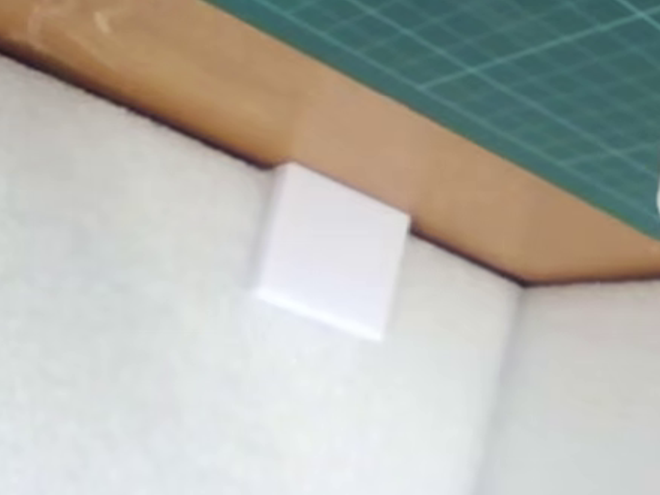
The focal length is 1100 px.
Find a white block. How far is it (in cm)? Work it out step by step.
Position in the image: (331, 231)
Endpoints: (313, 317), (346, 188)
Size in the image = sqrt((346 - 313)**2 + (317 - 188)**2) = 133 px
True size ~ 6.7 cm
Depth = focal length * true size / size in the image = 1100 * 6.7 / 133 = 55.4 cm
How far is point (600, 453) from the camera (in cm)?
56.2
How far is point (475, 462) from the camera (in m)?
0.613
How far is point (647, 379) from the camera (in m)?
0.555
